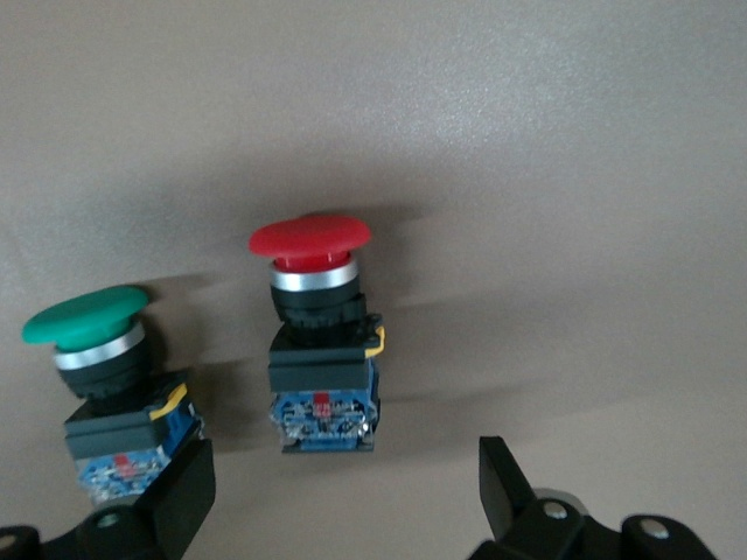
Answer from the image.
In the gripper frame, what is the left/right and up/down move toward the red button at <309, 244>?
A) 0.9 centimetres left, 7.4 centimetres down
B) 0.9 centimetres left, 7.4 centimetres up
B

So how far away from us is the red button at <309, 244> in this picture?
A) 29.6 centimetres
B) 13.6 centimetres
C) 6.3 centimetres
B

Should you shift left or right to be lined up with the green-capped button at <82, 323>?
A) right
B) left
B

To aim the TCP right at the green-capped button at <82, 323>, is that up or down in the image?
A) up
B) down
A

